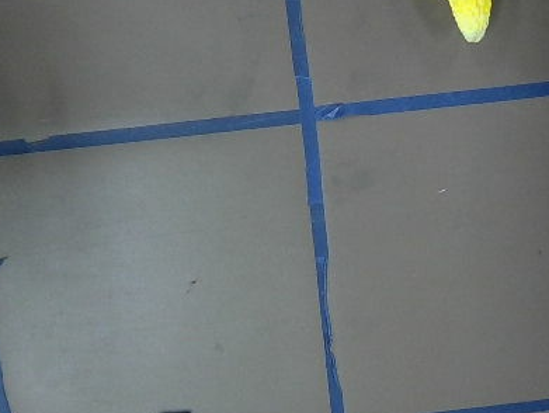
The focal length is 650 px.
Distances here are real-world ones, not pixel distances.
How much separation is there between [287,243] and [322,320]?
0.210 feet

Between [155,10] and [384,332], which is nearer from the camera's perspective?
[155,10]

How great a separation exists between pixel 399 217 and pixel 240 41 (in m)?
0.162

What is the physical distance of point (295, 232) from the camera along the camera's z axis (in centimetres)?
46.0

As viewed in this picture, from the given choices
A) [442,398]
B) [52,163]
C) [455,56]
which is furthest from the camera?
[442,398]

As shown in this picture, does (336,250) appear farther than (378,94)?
Yes

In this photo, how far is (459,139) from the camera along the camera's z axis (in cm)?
43.9

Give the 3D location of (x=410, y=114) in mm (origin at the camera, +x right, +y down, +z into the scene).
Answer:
(93, -63, 436)

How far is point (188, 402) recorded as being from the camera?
0.496m

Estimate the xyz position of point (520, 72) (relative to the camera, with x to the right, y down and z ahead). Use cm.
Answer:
(16.6, -9.1, 42.5)

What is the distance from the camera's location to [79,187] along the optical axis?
18.10 inches

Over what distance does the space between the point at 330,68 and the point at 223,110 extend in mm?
77

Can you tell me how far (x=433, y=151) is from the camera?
1.449 feet

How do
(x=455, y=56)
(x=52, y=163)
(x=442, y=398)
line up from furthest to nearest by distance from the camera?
(x=442, y=398), (x=52, y=163), (x=455, y=56)

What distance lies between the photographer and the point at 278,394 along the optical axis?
1.611 ft

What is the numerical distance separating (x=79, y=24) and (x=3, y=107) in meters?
0.076

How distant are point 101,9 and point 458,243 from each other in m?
0.288

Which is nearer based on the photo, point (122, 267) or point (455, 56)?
point (455, 56)

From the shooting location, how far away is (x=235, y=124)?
1.456 feet

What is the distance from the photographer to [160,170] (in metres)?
0.454

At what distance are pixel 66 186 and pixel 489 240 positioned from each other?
0.974ft

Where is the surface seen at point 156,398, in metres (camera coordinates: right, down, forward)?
(-0.086, 0.141, 0.496)

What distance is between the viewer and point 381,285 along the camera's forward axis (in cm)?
46.7
